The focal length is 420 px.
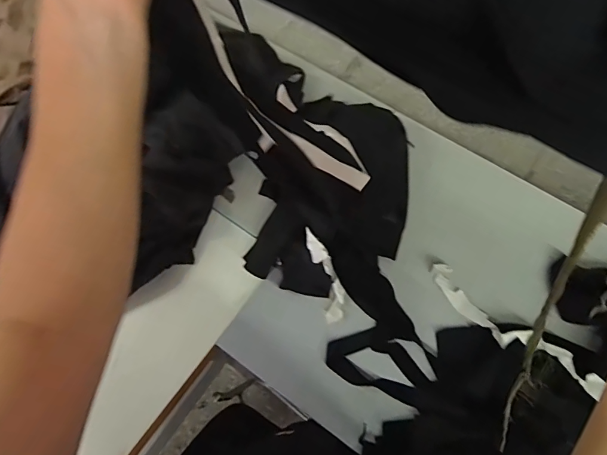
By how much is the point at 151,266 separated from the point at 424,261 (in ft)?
1.630

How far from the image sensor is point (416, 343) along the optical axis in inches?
28.17

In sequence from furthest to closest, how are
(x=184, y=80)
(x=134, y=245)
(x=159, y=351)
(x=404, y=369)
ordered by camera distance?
(x=159, y=351)
(x=404, y=369)
(x=184, y=80)
(x=134, y=245)

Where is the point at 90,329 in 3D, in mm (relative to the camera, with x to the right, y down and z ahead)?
(-152, 73, 318)

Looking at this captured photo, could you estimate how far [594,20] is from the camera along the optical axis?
0.127m

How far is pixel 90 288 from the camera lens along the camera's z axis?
312 mm

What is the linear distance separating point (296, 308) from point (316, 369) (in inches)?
4.47

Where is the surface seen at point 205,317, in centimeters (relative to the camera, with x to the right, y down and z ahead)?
(-17.8, 16.5, 79.3)

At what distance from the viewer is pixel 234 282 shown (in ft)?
2.658

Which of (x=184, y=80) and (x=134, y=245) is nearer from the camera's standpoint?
(x=134, y=245)

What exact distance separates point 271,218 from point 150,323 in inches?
11.44

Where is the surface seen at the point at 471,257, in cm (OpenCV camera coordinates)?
(30.3, 5.5, 73.4)

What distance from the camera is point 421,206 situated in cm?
79.3

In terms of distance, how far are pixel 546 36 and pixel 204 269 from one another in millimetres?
755

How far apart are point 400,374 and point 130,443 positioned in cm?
45.5

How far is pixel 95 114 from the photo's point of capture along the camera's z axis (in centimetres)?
26.9

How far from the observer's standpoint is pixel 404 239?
78.1 centimetres

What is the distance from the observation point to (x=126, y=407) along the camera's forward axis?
741mm

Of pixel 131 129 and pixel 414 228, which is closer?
pixel 131 129

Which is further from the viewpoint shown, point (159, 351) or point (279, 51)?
point (279, 51)

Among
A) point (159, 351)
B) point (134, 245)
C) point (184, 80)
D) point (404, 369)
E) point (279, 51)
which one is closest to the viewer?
point (134, 245)

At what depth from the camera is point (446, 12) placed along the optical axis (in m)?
0.154

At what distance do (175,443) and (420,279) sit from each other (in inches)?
40.31
